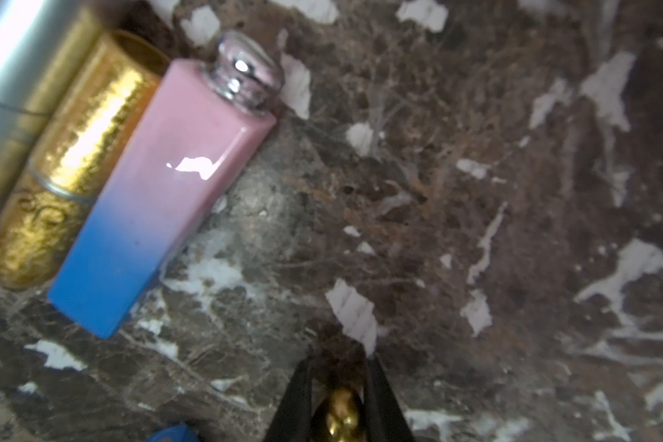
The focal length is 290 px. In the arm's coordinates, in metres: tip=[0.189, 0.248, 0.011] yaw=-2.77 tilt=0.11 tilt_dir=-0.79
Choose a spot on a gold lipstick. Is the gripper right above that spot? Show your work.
Gold lipstick: pixel (340, 415)
Going straight down, the gripper lands at: (339, 343)
Error right in the picture ≈ 0.001 m
Error up in the picture ≈ -0.008 m
Picture right, in the arm's axes = (cos(yaw), sin(yaw)) = (cos(-2.77), sin(-2.77)) = (-0.932, -0.363)
Picture up, in the arm's axes = (-sin(yaw), cos(yaw)) = (0.363, -0.932)
Move = error right · picture right + error up · picture up = 0.001 · (-0.932, -0.363) + (-0.008) · (0.363, -0.932) = (-0.004, 0.007) m
New position = tip + move = (0.189, 0.248) + (-0.004, 0.007) = (0.185, 0.255) m
Distance to move = √((-0.004)² + 0.007²) = 0.008 m
Lined up (within 0.02 m)? 0.008 < 0.02, so yes
